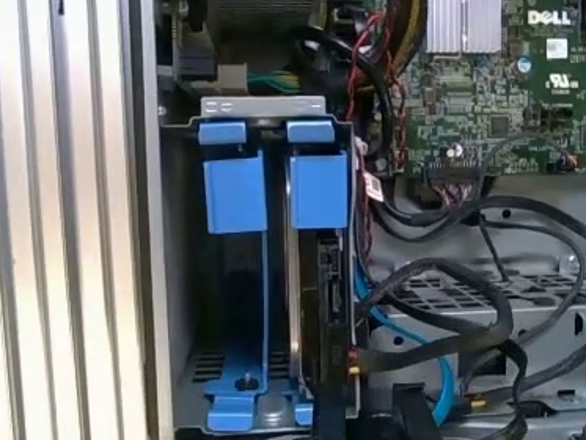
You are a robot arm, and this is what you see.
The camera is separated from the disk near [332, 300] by 23 cm.
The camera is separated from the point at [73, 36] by 36 cm.
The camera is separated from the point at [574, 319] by 29 cm.
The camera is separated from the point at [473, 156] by 36 cm.
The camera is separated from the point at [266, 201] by 22 cm.
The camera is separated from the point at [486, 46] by 35 cm.
